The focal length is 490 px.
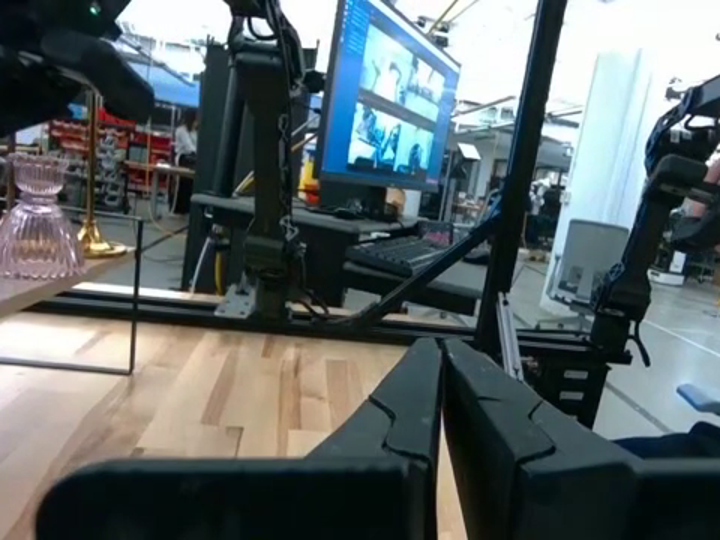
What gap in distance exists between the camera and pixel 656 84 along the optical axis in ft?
10.72

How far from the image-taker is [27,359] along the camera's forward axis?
0.47 m

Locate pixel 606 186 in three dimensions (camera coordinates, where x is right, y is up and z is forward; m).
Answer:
(1.799, 0.608, 3.408)

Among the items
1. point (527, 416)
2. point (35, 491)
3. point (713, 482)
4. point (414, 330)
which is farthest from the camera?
point (414, 330)

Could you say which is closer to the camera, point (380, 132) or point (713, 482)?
point (713, 482)

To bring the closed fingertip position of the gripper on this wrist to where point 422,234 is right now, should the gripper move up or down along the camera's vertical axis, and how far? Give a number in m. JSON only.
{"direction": "up", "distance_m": 0.112}

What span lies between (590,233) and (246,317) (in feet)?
10.24

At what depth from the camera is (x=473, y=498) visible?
0.08 m

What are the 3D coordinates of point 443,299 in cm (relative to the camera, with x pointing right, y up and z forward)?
(15.5, -5.4, 88.9)

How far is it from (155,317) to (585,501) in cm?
65.8

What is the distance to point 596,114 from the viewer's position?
336.0 cm

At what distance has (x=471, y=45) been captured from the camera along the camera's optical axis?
3.76 metres

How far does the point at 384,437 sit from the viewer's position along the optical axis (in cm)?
6.3

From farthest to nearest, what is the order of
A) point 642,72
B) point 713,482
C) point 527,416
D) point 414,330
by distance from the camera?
point 642,72 → point 414,330 → point 527,416 → point 713,482

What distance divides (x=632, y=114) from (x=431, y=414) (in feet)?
12.85

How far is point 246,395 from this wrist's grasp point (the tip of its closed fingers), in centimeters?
38.4

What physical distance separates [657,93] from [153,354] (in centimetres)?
384.9

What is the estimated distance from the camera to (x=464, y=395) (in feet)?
0.27

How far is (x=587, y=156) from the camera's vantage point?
3.41 meters

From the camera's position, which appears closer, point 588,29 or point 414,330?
point 414,330

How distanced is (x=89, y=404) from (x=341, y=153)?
75.4 centimetres

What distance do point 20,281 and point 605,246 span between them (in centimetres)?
342.6

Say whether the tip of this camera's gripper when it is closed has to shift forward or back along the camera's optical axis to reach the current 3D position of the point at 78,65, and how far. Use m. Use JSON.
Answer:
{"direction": "forward", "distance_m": 0.220}

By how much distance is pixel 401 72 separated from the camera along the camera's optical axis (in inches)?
47.52

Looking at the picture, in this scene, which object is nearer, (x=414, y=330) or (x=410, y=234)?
(x=414, y=330)

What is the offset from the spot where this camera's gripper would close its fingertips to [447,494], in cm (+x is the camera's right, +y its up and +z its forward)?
(4.9, -15.2, 25.8)

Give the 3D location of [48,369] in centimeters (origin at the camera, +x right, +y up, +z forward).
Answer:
(-28.1, -9.0, 45.8)
